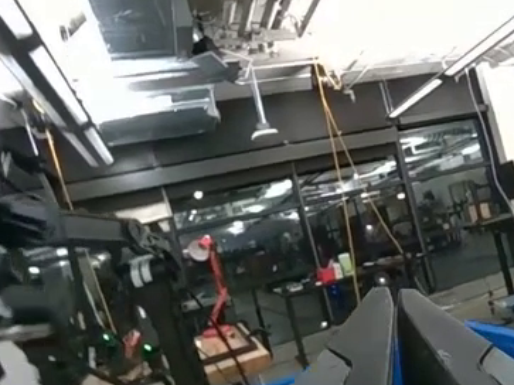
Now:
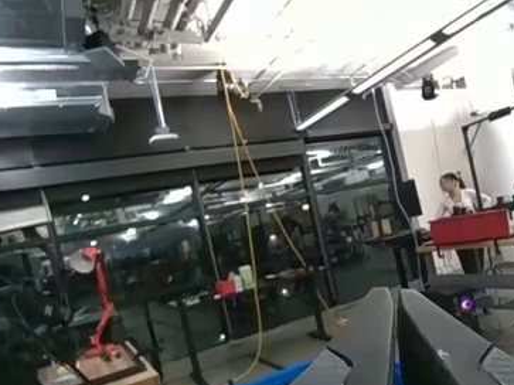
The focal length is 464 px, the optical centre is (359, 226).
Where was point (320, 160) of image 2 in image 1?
[414, 148]
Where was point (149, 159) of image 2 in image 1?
[252, 155]
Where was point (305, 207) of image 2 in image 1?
[400, 196]
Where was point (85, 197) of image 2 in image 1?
[198, 194]
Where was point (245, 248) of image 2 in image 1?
[343, 237]
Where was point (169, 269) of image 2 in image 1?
[273, 259]
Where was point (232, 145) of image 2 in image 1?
[328, 136]
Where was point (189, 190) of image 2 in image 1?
[289, 183]
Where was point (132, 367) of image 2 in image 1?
[245, 346]
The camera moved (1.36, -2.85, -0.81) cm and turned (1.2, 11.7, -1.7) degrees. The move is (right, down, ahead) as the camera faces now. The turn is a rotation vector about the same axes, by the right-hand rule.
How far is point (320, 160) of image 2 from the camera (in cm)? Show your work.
Same point in image 1: (414, 148)
Lens distortion: small
Without the rotation = (414, 148) rotated by (-1.2, -11.7, 1.7) degrees = (321, 159)
Parallax in x = 321 − 320 = 1 px, too small to triangulate
Depth ≈ 552.4 cm
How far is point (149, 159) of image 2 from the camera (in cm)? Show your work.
Same point in image 1: (252, 155)
Lens distortion: small
Without the rotation = (252, 155) rotated by (-1.2, -11.7, 1.7) degrees = (149, 155)
Parallax in y = 155 − 159 = -4 px, too small to triangulate
Depth ≈ 465.5 cm
